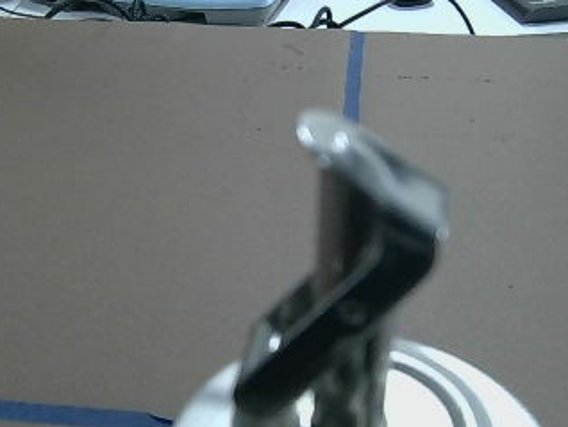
> How far is the spot at pixel (411, 88) located from the spot at pixel (381, 45)?
(A) 26.8 centimeters (B) 13.7 centimeters (C) 3.6 centimeters (D) 7.0 centimeters
D
> How far is the spot at pixel (75, 347) located from the spot at pixel (375, 220)?
(A) 29.6 centimeters (B) 16.1 centimeters (C) 8.8 centimeters
A
> How far is the spot at pixel (74, 134) located from the spot at pixel (558, 390)?
(A) 17.2 centimeters (B) 31.9 centimeters (C) 5.0 centimeters (D) 9.3 centimeters
B
> How far does the camera sit from the spot at pixel (74, 134)?
(A) 20.3 centimeters (B) 50.9 centimeters (C) 32.1 centimeters
B
> Check which of the spot at pixel (345, 152) and the spot at pixel (411, 88) is farther from the camera.
(A) the spot at pixel (345, 152) (B) the spot at pixel (411, 88)
B
> depth of the spot at pixel (558, 390)
(A) 155.3 centimeters (B) 34.0 centimeters (C) 72.7 centimeters
B
